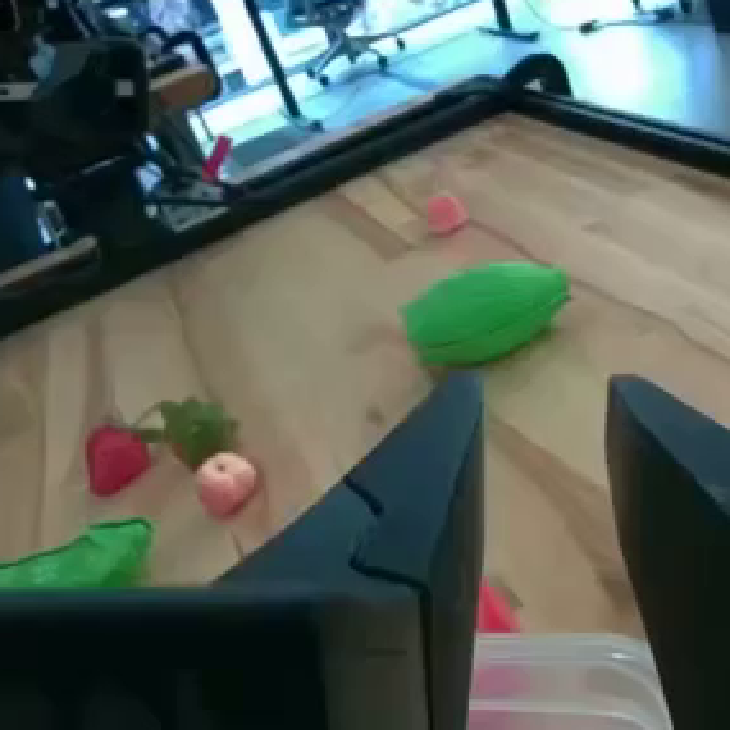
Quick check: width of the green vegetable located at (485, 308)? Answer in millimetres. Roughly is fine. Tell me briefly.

Probably around 48 mm.

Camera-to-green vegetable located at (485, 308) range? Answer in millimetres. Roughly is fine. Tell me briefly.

429 mm from the camera.

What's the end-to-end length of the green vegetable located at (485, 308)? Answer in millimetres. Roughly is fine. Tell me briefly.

close to 87 mm

